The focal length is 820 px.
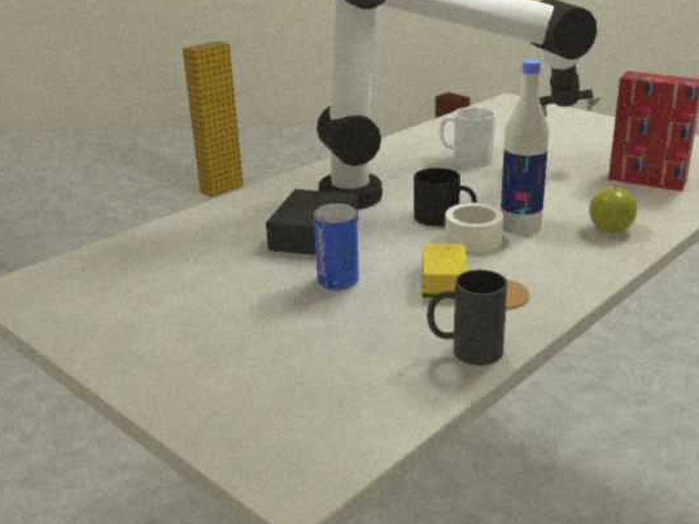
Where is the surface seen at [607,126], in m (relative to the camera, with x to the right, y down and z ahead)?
(0.632, -0.333, 1.956)

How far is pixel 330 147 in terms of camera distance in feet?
4.981

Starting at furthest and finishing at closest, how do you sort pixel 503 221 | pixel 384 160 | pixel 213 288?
1. pixel 384 160
2. pixel 503 221
3. pixel 213 288

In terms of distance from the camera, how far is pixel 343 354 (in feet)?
3.681

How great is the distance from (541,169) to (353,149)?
34.8cm

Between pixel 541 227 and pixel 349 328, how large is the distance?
0.466m

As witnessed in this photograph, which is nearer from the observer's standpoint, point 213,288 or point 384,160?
point 213,288

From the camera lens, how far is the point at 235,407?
102.9 centimetres

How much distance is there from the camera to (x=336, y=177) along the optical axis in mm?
1555

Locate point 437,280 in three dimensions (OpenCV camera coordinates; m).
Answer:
(0.134, 0.028, 1.234)

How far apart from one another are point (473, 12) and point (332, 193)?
0.410 m

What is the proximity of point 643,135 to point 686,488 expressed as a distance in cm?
104.6

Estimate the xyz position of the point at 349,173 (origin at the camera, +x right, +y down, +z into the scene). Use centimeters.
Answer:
(0.1, -16.7, 154.1)

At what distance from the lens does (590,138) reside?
1.883 m

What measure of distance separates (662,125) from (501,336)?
723mm

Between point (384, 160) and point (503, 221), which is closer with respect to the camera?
point (503, 221)

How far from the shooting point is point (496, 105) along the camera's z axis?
6.986 ft

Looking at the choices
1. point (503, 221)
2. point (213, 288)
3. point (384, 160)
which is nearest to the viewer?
point (213, 288)

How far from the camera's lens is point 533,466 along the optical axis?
2.211 metres

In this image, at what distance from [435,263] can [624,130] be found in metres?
0.594

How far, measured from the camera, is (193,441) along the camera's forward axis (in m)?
0.976

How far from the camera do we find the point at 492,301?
1.041 m
